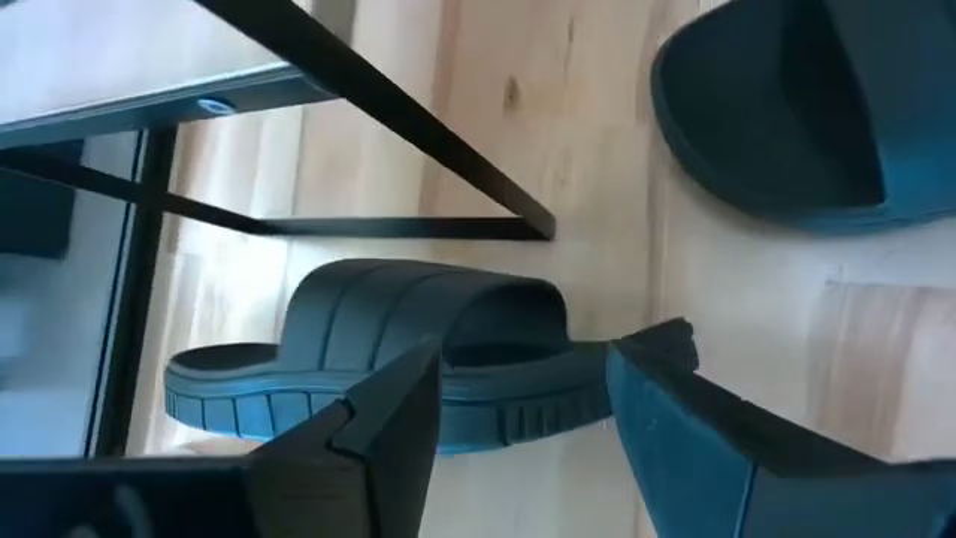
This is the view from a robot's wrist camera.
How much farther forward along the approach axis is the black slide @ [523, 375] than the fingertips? 8mm.
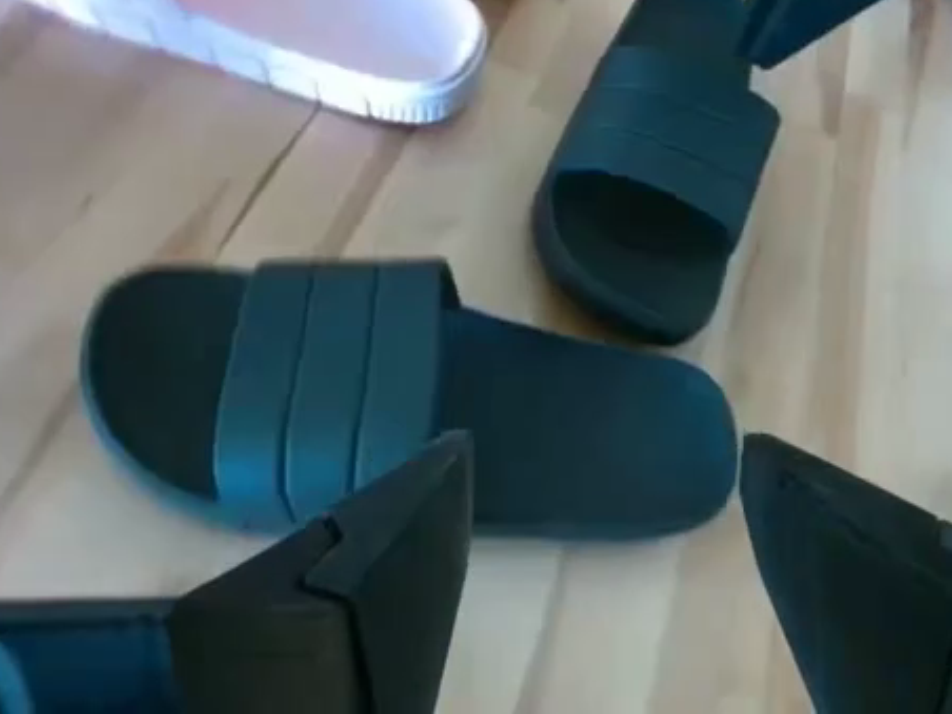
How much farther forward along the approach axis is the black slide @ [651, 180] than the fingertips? 198mm.
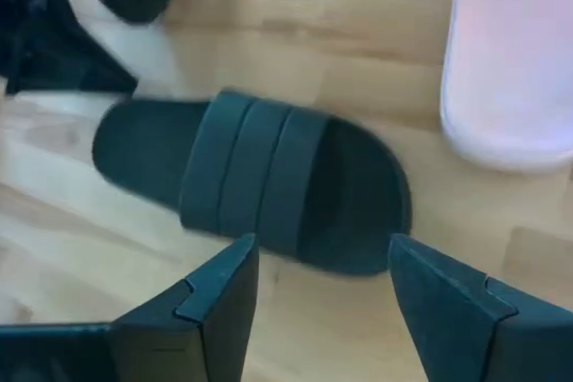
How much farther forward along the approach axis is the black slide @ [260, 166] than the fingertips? 87mm.
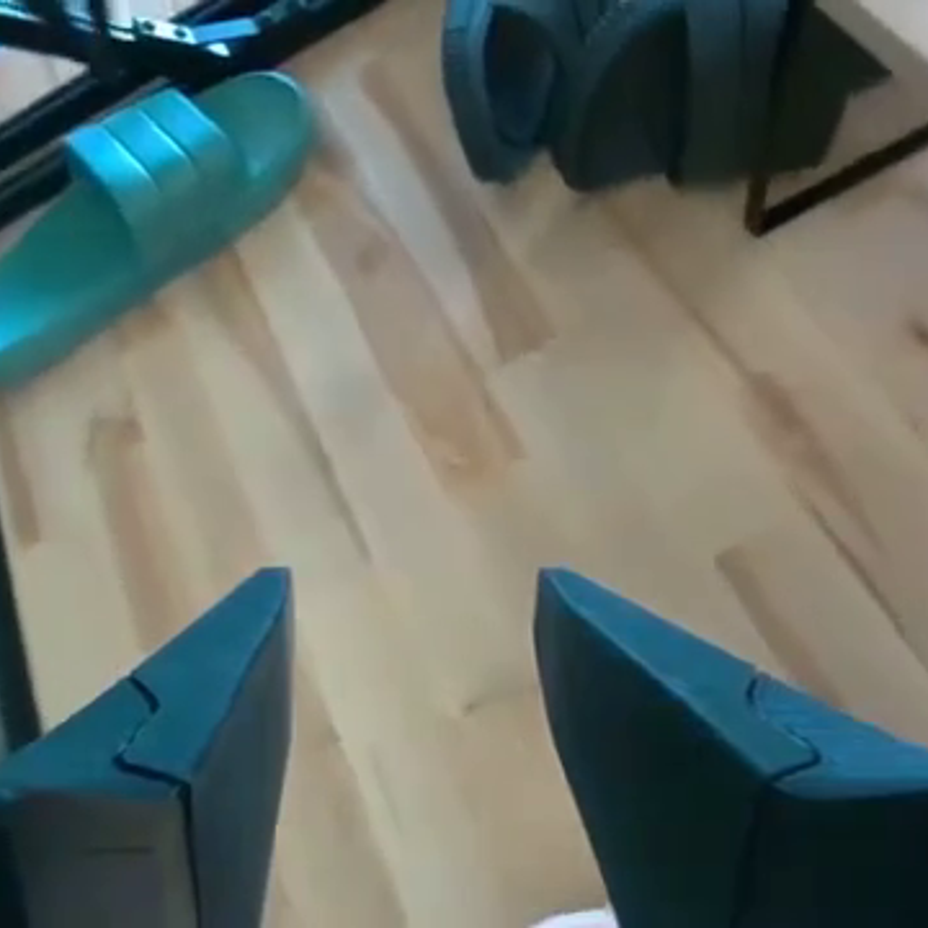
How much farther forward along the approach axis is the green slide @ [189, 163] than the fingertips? 395mm.
